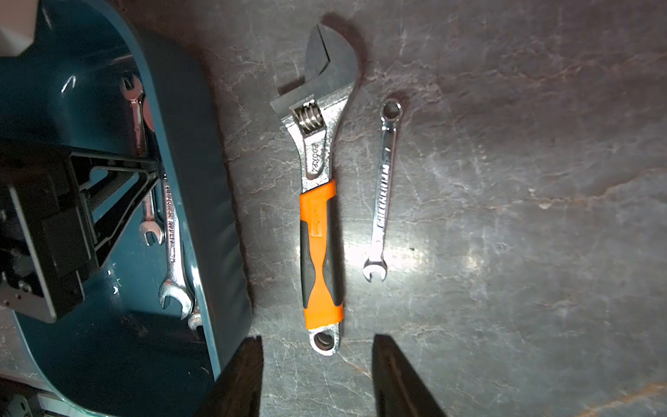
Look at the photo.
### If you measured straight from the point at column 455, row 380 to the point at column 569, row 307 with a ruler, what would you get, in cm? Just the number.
8.4

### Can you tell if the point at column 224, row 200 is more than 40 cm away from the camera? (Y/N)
N

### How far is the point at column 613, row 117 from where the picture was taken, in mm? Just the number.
153

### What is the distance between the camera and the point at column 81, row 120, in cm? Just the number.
21.4

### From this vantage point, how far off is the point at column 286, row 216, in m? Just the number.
0.205

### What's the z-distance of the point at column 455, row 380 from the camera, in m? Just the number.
0.215

